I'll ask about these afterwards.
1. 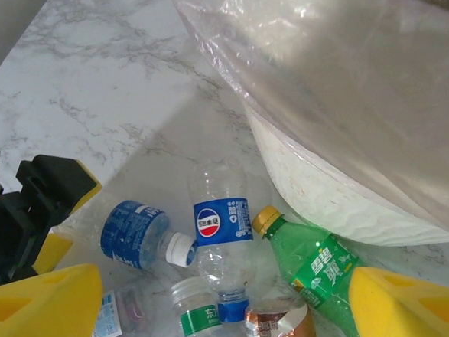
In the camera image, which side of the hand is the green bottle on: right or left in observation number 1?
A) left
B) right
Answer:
B
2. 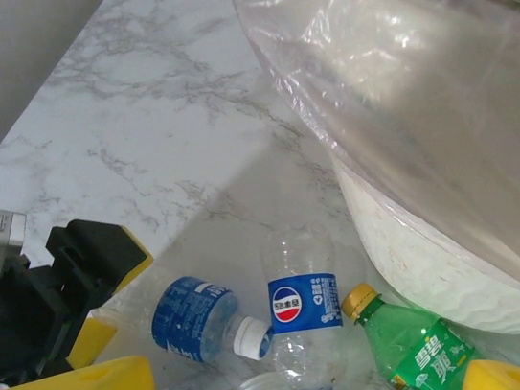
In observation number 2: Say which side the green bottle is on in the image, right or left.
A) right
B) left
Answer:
A
